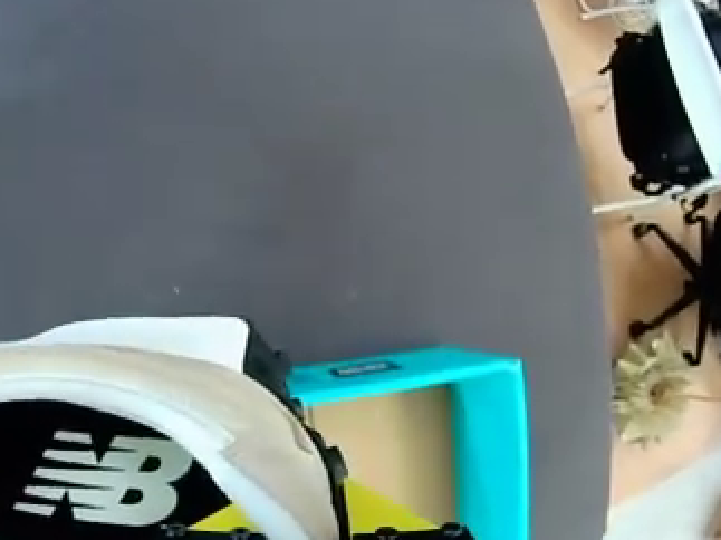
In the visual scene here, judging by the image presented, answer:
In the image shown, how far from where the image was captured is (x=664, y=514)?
4.759ft

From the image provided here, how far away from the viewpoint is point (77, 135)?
41.6 centimetres

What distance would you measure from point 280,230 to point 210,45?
22.5cm

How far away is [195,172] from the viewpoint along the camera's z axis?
0.443 metres

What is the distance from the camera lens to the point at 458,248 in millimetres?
501

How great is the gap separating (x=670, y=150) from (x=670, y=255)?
0.834 meters

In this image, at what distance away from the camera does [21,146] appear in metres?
0.399

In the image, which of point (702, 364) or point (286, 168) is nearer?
point (286, 168)

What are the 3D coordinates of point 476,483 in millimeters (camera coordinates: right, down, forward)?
(119, 208, 423)

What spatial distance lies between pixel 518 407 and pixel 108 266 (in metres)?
0.393

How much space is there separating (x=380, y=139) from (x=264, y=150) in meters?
0.123

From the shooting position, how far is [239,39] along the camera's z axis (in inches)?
18.38

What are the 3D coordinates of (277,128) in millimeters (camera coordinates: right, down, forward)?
(-83, -147, 467)

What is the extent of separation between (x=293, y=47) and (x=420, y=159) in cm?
18.8

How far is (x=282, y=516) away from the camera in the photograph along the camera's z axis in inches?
3.32

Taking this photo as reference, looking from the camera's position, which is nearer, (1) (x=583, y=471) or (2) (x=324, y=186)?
(2) (x=324, y=186)

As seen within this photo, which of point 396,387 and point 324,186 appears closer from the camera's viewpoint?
point 396,387

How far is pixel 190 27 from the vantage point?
1.493 feet

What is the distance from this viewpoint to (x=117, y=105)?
42.9 centimetres

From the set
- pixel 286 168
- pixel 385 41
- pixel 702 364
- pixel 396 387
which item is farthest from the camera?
pixel 702 364

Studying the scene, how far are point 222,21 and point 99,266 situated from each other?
302 millimetres

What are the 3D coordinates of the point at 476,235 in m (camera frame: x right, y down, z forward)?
(0.128, -0.039, 0.508)

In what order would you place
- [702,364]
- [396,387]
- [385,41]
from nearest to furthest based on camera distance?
[396,387] < [385,41] < [702,364]
